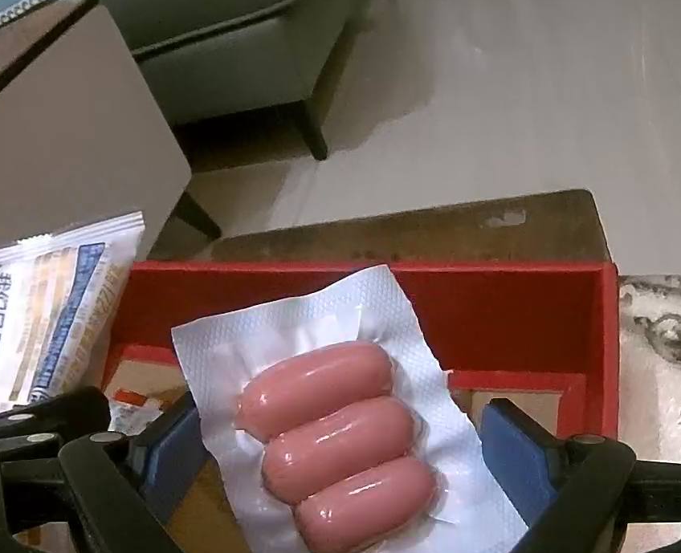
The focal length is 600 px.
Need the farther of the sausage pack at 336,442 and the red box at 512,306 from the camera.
The red box is farther.
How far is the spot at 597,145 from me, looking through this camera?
About 30.5 inches.
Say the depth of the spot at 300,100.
33.4 inches from the camera.
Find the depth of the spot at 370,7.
I'd say 53.3 inches.
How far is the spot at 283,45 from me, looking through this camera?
Close to 29.5 inches.
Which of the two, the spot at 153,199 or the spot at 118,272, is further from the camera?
The farther one is the spot at 153,199.
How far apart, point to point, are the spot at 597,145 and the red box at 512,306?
About 25.8 inches apart.
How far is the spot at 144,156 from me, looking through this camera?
I'd estimate 27.1 inches.
